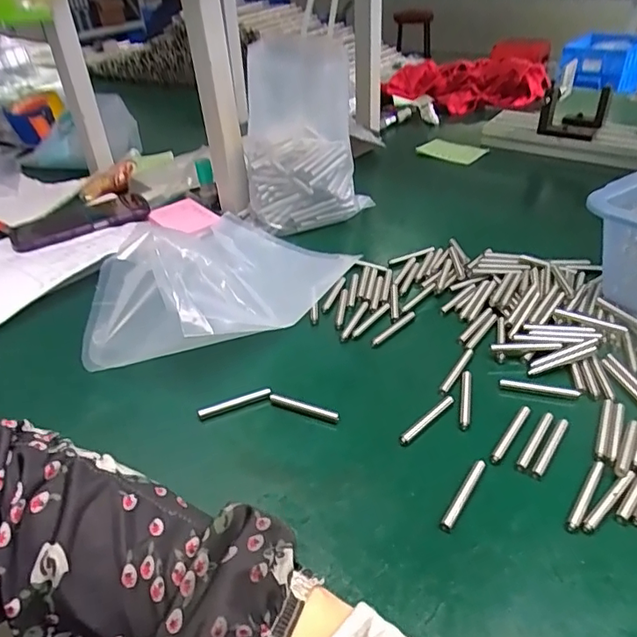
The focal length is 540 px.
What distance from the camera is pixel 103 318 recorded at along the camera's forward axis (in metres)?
0.493

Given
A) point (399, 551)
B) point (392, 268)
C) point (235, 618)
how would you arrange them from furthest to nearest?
point (392, 268)
point (399, 551)
point (235, 618)

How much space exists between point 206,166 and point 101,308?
1.123ft

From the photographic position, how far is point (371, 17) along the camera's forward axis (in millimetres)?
886

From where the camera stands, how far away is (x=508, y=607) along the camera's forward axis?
29.6cm

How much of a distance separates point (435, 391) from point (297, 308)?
165 mm

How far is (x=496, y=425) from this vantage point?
1.313ft

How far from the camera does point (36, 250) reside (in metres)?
0.660

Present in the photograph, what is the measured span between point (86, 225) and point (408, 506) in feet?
1.852

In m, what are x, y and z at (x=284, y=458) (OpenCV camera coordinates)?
(-0.024, 0.100, 0.384)

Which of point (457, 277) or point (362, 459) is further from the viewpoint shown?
point (457, 277)

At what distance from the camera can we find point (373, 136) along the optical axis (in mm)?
890

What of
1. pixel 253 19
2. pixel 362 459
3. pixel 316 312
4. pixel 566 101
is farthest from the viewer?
pixel 253 19

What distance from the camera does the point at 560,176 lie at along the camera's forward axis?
0.888m

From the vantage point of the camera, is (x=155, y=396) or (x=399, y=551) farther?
(x=155, y=396)

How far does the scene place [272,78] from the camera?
0.608 metres

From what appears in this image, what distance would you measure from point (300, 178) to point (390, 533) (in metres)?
0.421

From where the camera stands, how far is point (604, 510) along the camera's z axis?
0.336 m

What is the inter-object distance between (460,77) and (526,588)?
107.0 cm

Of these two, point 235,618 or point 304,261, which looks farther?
point 304,261

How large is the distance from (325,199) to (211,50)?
0.249 meters

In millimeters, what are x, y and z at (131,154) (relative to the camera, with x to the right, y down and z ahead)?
(-278, -243, 801)

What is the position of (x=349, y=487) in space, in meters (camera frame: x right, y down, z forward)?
(0.021, 0.114, 0.366)
